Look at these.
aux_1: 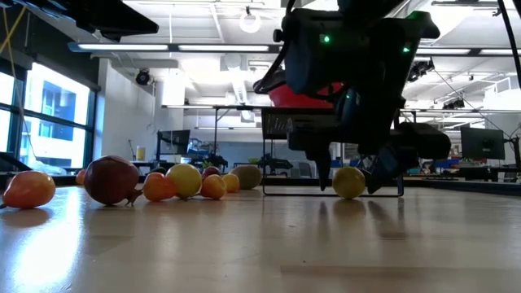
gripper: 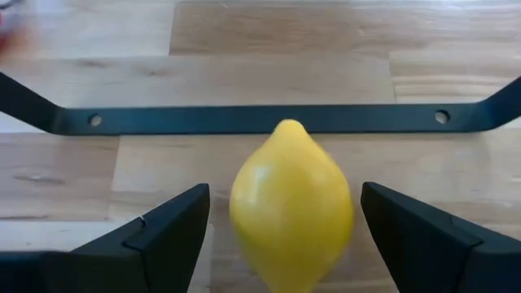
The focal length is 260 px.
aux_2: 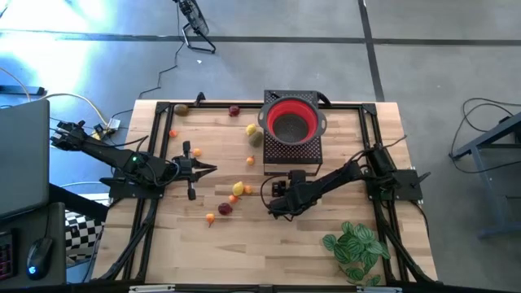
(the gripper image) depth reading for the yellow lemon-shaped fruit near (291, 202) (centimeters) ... 7.9
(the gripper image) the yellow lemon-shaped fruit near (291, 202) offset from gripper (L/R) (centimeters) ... left: 0.3
